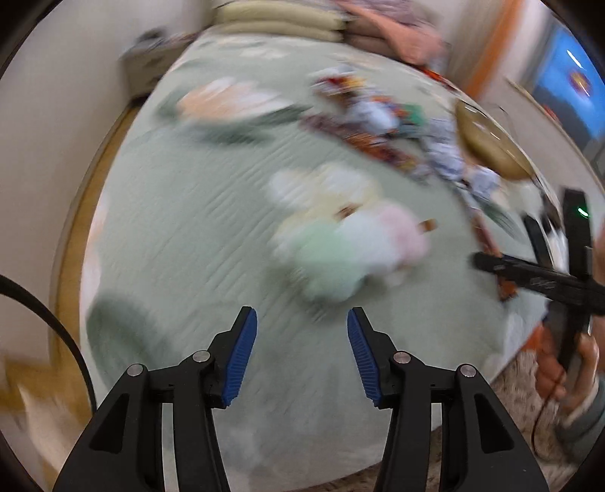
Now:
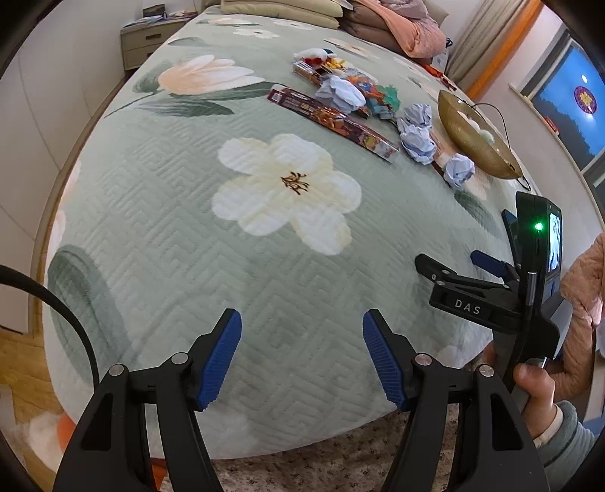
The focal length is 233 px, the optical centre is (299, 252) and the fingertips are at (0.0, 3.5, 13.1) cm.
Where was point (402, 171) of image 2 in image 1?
[437, 191]
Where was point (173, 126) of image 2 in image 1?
[211, 157]
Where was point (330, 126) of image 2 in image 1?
[366, 151]
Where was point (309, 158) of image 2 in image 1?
[357, 187]
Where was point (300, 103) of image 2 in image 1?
[334, 129]
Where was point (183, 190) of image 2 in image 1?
[243, 227]
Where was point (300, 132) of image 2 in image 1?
[342, 159]
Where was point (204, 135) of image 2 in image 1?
[248, 167]
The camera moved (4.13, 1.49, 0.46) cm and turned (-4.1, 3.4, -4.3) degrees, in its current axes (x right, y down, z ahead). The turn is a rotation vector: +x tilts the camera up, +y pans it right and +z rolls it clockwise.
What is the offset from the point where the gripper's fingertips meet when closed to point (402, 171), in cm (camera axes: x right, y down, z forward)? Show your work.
Same point in image 1: (437, 191)
Lens distortion: too large to triangulate
Depth: about 25.3 cm
Right of the camera: about 12.6 cm
Down from the camera: about -9.9 cm
From the fingertips = (right, down, depth) - fingertips = (12.6, -9.9, 25.3) - (0.0, 3.5, 13.1) = (12.6, -13.4, 12.2) cm
Between the fingers? no
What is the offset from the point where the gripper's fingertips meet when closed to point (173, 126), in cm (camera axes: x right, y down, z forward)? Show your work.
Same point in image 1: (211, 157)
Lens distortion: too large to triangulate
Depth: about 19.4 cm
Right of the camera: about -13.4 cm
Down from the camera: about -13.4 cm
From the fingertips = (right, down, depth) - fingertips = (-13.4, -13.4, 19.4) - (0.0, 3.5, 13.1) = (-13.4, -16.9, 6.3) cm
Between the fingers? no
